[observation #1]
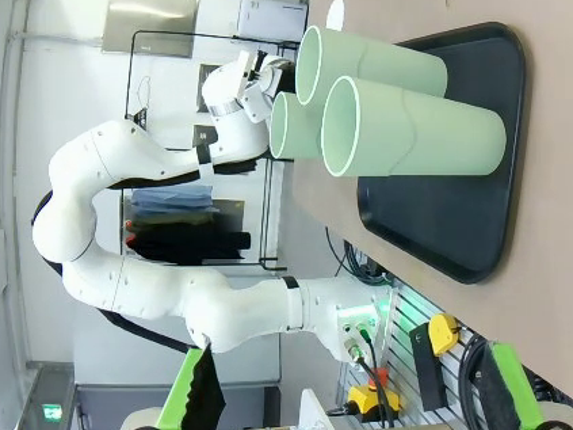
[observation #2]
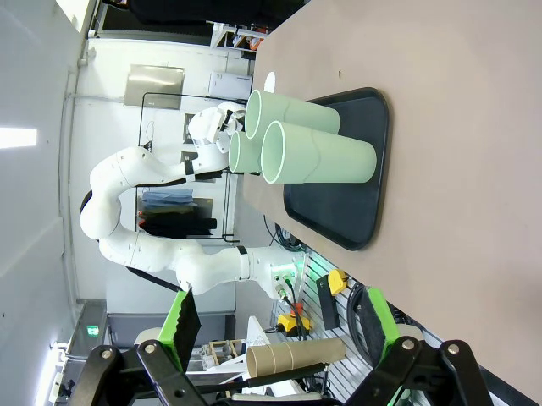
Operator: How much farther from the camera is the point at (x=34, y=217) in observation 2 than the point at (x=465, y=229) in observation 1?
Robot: 2.157 metres
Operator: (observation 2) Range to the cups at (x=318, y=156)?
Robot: 0.399 metres
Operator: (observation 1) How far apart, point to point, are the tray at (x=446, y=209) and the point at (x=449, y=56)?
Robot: 0.175 metres
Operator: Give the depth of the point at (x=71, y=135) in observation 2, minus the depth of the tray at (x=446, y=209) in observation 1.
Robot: 3.016 metres
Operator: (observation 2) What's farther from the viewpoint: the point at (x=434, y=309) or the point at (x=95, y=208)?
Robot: The point at (x=95, y=208)
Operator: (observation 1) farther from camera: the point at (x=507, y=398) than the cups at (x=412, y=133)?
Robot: No
